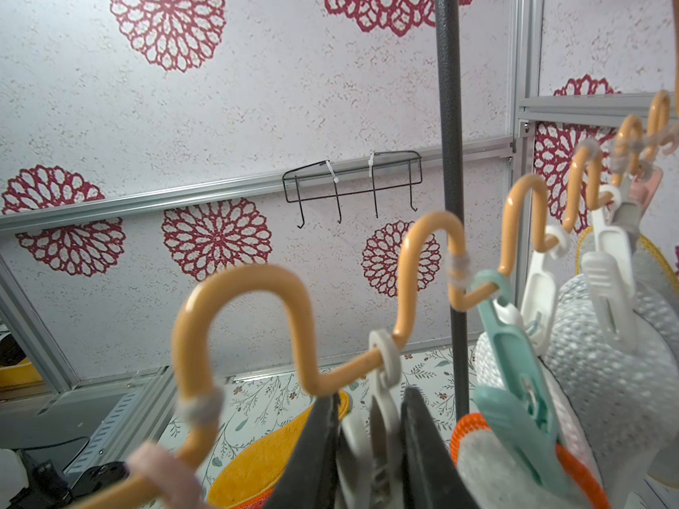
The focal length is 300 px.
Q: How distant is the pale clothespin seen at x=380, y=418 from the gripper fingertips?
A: 0.012 m
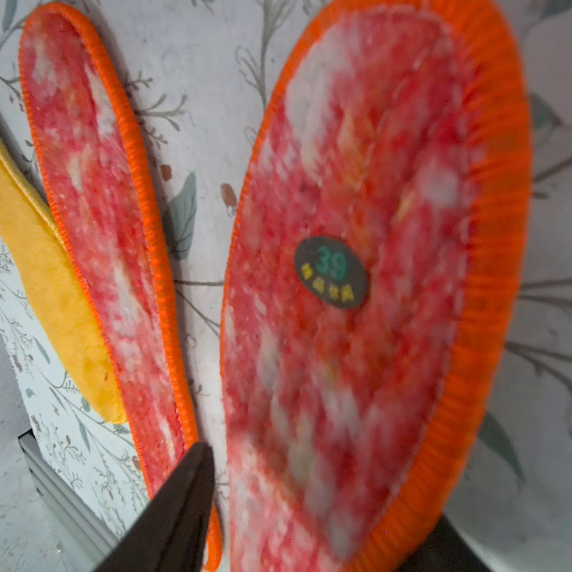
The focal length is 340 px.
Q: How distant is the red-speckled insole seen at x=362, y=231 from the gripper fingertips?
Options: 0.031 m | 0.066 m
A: 0.066 m
